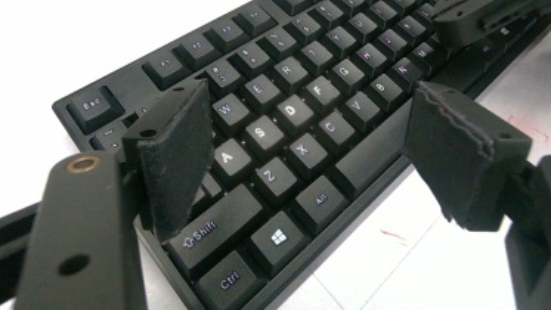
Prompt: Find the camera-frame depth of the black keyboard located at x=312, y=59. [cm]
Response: About 16.7 centimetres

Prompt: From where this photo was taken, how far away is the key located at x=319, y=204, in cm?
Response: About 13.4 centimetres

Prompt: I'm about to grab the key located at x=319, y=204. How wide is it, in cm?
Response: About 1.9 centimetres

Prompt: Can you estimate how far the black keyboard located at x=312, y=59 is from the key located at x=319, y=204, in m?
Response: About 0.076 metres

